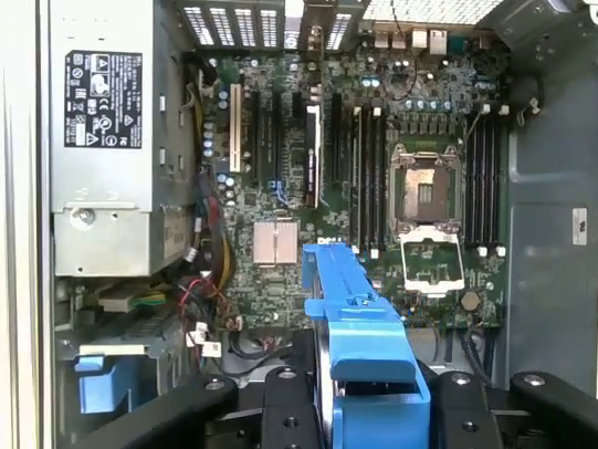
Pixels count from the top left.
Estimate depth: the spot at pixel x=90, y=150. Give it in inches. 11.7 inches.
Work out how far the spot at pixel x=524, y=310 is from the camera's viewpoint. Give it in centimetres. 44.0 centimetres.
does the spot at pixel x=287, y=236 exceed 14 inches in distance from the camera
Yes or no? Yes.
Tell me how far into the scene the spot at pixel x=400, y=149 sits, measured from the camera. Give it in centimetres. 45.7 centimetres.
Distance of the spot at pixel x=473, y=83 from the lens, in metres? 0.458 metres.
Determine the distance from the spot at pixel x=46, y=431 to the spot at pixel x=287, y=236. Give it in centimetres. 25.4 centimetres.
